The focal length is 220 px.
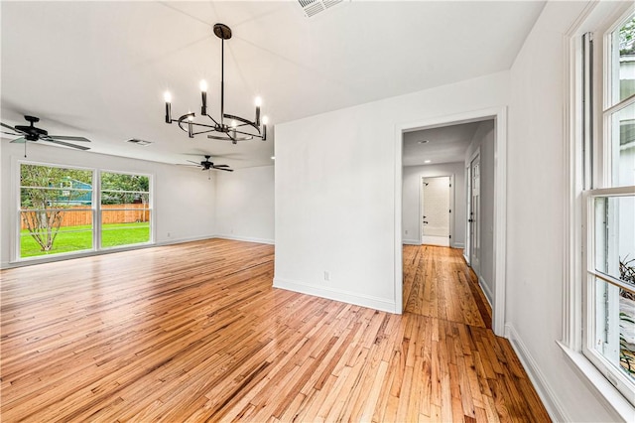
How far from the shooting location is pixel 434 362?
1.85m

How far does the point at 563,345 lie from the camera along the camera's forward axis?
123 centimetres

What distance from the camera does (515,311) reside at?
6.73 ft

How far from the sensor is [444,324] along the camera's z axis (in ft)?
8.04

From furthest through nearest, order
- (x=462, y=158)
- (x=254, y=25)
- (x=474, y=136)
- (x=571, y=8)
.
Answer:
1. (x=462, y=158)
2. (x=474, y=136)
3. (x=254, y=25)
4. (x=571, y=8)

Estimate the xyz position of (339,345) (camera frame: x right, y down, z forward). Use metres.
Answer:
(0.21, 1.25, 2.11)

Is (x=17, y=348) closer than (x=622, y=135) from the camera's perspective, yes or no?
No

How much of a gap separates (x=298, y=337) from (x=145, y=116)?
3.82m

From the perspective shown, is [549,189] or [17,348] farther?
[17,348]

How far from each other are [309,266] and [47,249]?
21.3 feet

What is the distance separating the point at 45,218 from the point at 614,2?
8852 millimetres

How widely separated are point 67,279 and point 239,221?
15.5ft

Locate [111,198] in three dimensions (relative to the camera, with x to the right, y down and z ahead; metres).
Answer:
(-5.76, -0.37, 6.27)

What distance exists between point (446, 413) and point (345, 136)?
2827mm

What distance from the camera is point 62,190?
5441mm

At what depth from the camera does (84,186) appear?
18.9 feet

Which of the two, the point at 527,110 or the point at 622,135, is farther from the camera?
the point at 527,110

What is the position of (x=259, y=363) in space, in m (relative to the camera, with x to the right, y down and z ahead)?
(-0.48, 1.25, 1.84)

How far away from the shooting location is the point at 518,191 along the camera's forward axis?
199 cm

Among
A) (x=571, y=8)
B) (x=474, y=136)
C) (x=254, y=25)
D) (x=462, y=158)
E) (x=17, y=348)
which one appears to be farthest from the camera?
(x=462, y=158)

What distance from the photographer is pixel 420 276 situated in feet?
13.4

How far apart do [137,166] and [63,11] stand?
6281 mm

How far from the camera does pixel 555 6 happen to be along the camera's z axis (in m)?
1.36
